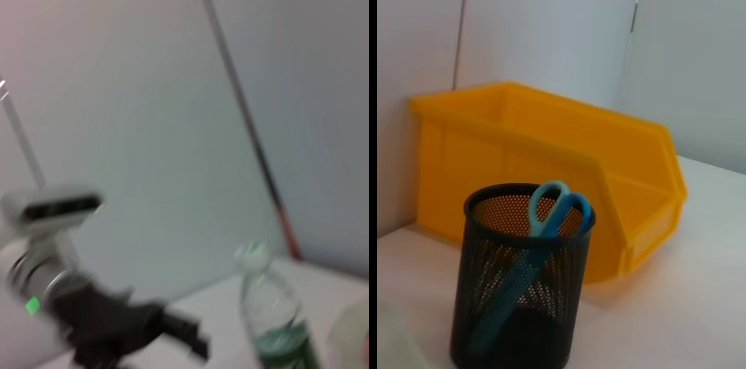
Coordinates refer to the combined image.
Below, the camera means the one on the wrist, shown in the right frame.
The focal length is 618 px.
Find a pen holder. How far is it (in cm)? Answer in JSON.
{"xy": [520, 287], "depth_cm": 37.0}
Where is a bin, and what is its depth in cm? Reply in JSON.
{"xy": [568, 166], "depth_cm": 47.8}
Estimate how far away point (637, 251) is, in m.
0.49
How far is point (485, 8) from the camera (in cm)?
58.8
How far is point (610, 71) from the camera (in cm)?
91.9
